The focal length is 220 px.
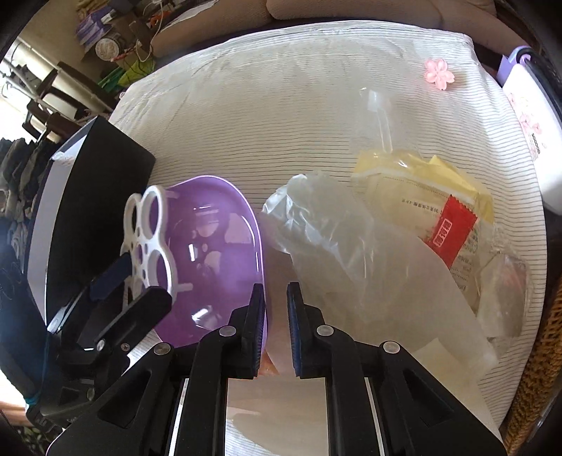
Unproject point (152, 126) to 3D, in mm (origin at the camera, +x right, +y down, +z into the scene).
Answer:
(-217, -182, 295)

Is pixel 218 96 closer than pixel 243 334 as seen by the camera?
No

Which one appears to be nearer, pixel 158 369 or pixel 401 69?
pixel 158 369

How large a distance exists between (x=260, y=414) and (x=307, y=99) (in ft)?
1.10

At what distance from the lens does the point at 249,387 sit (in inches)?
6.18

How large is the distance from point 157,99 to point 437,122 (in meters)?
0.47

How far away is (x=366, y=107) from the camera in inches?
7.58

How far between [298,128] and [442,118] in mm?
172

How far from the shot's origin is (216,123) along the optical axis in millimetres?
245

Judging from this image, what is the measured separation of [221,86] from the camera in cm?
26.6

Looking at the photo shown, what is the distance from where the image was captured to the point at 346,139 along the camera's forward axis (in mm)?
191

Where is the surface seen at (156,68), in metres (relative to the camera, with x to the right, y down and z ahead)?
(-0.700, -0.935, 0.820)

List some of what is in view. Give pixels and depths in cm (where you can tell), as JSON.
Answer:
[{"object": "red label", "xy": [452, 231]}, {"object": "crumpled clear plastic bag", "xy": [334, 239]}, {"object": "disc", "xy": [147, 228]}, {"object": "black open box", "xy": [102, 196], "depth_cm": 18.9}, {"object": "bowl", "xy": [210, 253]}]

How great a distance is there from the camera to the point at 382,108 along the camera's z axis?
0.610 feet

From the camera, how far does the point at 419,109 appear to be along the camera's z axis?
0.574 ft

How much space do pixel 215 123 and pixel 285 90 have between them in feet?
0.33

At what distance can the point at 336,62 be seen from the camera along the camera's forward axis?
22.0 centimetres

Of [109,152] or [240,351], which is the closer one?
[240,351]
